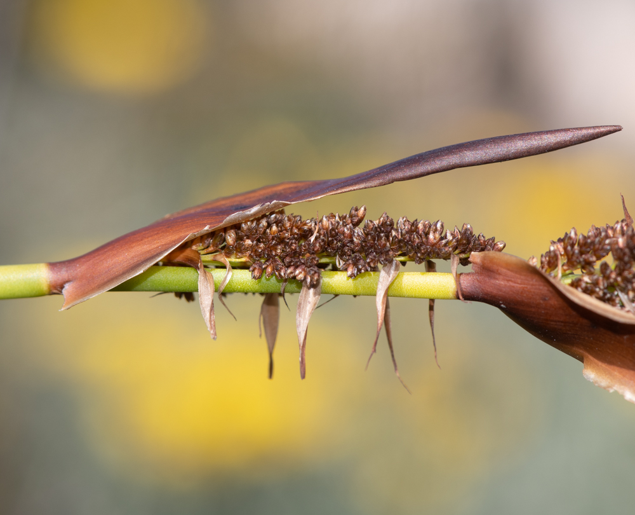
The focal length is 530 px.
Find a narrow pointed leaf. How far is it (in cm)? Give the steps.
Position in the image: (383, 299)
Opposite edges: (367, 369), (394, 259)
Span in the image = √((394 − 367)² + (369 − 259)²) = 113 px
True span ≈ 1.4 cm
Depth = focal length × true span / span in the image = 530 × 1.4 / 113 = 6.6 cm
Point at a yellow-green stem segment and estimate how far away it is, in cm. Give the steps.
Position in the image: (292, 287)
Opposite edges: (117, 287), (454, 287)
Span in the image = 454 − 117 = 337 px
True span ≈ 4.3 cm
Depth = focal length × true span / span in the image = 530 × 4.3 / 337 = 6.8 cm
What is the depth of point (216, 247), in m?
0.069
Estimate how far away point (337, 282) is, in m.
0.067
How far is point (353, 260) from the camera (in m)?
0.066
